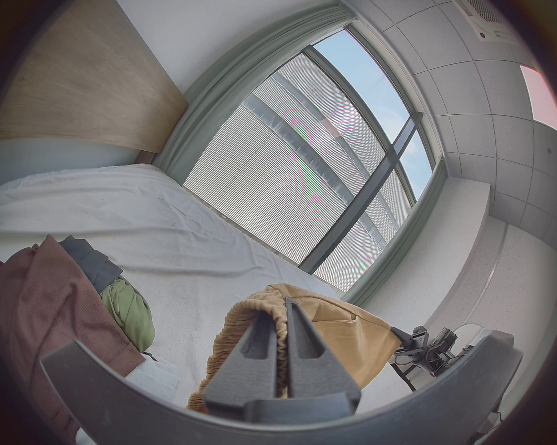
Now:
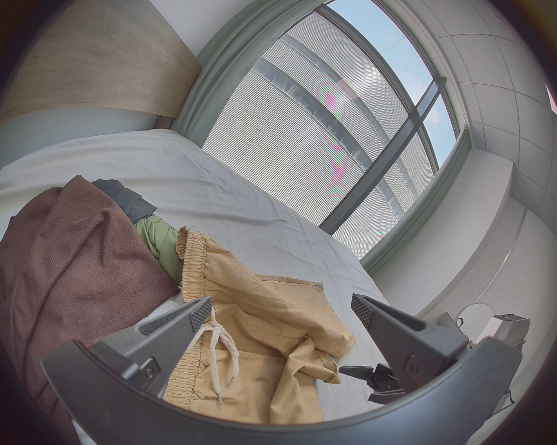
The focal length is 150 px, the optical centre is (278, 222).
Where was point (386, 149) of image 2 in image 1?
[366, 184]
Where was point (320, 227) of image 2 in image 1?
[303, 263]
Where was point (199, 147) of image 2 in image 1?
[180, 184]
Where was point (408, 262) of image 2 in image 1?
[394, 291]
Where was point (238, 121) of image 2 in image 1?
[220, 158]
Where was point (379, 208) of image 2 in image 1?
[361, 240]
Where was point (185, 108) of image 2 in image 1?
[168, 143]
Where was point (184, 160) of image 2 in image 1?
[161, 202]
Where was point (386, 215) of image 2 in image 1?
[369, 247]
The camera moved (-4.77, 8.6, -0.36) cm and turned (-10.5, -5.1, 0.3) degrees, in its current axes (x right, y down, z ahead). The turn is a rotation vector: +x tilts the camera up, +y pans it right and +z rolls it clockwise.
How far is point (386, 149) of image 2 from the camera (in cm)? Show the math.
Match in image 1: (366, 184)
Lens distortion: too large to triangulate
Estimated depth ≈ 123.2 cm
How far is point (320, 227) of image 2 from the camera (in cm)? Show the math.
Match in image 1: (303, 263)
Lens distortion: small
Without the rotation = (303, 263) rotated by (10.5, 5.1, -0.3) degrees = (316, 235)
Disparity in y = 235 - 227 = 8 px, too small to triangulate
Estimated depth ≈ 156.1 cm
